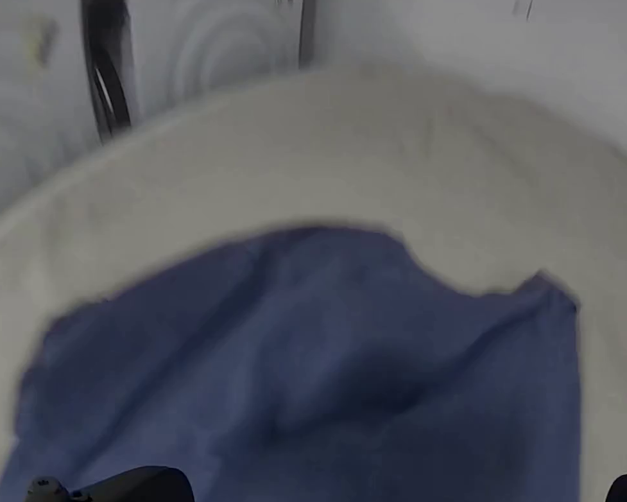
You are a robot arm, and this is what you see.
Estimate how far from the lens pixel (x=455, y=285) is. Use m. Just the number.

0.270

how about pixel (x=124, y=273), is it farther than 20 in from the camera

nope

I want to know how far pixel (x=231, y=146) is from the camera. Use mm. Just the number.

433

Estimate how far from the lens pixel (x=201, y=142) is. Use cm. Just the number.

44.3

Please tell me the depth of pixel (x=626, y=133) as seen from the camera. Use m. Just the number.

0.671

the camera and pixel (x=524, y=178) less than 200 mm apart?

nope

